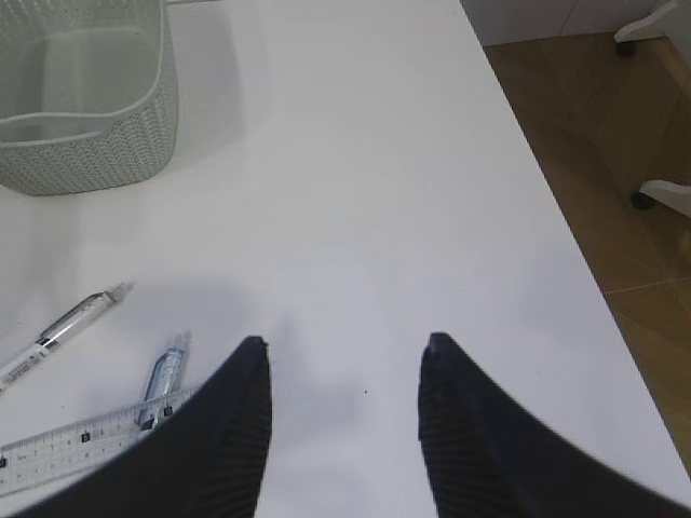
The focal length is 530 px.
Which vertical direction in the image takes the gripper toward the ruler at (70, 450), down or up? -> down
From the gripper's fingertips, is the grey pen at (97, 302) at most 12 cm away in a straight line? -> nope
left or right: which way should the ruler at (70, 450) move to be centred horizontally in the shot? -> right
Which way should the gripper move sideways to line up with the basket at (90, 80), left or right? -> left
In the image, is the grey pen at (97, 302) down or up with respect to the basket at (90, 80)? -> down
